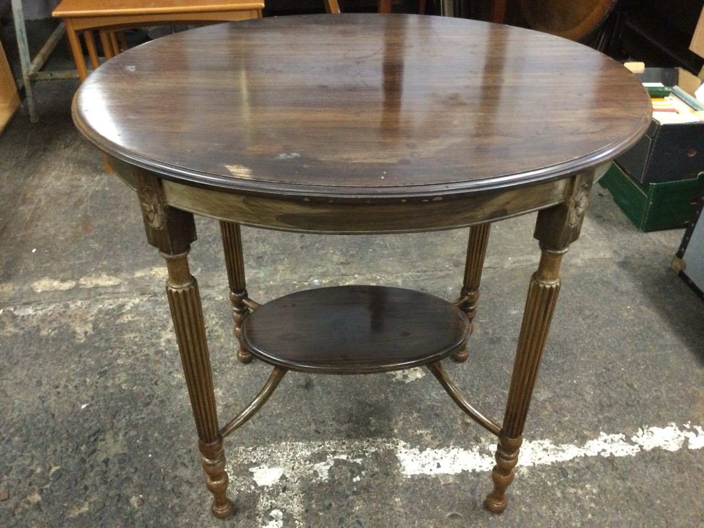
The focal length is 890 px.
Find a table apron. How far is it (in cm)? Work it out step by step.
Location: (356, 213)
Edges: (113, 168), (564, 199)
Span in the image = √((564 - 113)² + (199 - 168)²) = 452 px
Actual span ≈ 64.0 cm
Depth = focal length · actual span / span in the image = 890 · 64.0 / 452 = 126.0 cm
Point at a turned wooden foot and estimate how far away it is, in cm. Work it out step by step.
Location: (216, 478)
Edges: (210, 444), (224, 518)
Span in the image = √((224 - 210)² + (518 - 444)²) = 75 px
Actual span ≈ 14.0 cm
Depth = focal length · actual span / span in the image = 890 · 14.0 / 75 = 166.1 cm
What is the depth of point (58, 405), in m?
1.917
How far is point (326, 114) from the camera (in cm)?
138.4
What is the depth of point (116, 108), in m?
1.390
